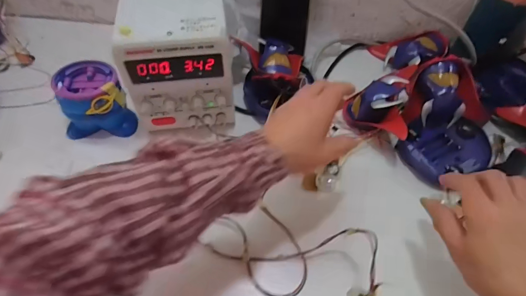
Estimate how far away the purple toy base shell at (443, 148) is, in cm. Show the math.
Opposite edges: (406, 164), (486, 134)
Physical span ≈ 11.5 cm
Apparent span = √((486 - 406)² + (164 - 134)²) = 85 px
Focal length ≈ 340 px
Depth = focal length × physical span / apparent span = 340 × 11.5 / 85 = 46.0 cm
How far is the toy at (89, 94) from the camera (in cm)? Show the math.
Opposite edges: (53, 74), (134, 132)
Physical span ≈ 13.7 cm
Apparent span = √((134 - 53)² + (132 - 74)²) = 100 px
Depth = focal length × physical span / apparent span = 340 × 13.7 / 100 = 46.6 cm
